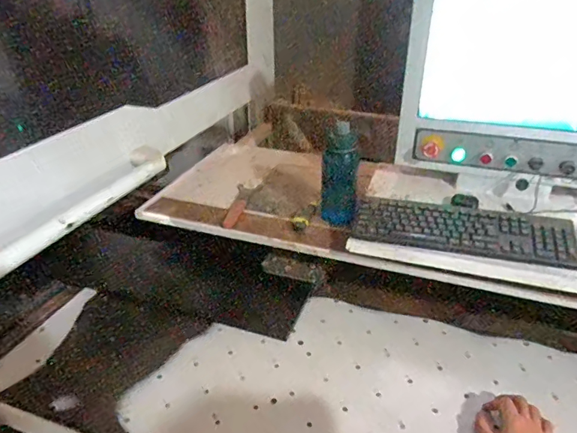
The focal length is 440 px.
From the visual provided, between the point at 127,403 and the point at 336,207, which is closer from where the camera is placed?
the point at 127,403

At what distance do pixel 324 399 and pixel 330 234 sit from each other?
382mm

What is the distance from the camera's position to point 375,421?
0.734 metres

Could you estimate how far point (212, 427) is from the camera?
0.723 metres

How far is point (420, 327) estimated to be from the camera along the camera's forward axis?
919 mm

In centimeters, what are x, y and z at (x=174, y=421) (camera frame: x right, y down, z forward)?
(-19.7, 35.3, 73.4)

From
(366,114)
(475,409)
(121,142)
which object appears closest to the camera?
(475,409)

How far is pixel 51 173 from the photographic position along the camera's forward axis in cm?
121.1

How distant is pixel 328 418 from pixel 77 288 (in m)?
0.678

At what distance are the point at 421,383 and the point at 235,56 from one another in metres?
1.039

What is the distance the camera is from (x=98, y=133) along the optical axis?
1.262 metres

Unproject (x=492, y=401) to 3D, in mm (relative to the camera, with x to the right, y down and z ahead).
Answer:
(355, 322, 742)

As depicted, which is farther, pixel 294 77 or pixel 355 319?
pixel 294 77

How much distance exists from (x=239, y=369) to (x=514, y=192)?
713 millimetres

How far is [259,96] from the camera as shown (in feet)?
5.344

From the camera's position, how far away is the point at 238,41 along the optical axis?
4.431ft

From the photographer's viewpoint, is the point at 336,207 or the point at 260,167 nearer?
the point at 336,207

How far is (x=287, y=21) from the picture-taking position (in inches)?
62.02

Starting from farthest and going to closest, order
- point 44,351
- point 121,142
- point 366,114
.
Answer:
1. point 366,114
2. point 121,142
3. point 44,351

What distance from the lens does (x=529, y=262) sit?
0.846 meters

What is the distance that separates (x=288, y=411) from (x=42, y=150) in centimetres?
94.3

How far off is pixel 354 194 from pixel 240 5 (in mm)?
706

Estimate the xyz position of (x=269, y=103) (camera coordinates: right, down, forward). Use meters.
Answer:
(-0.072, -0.416, 1.656)
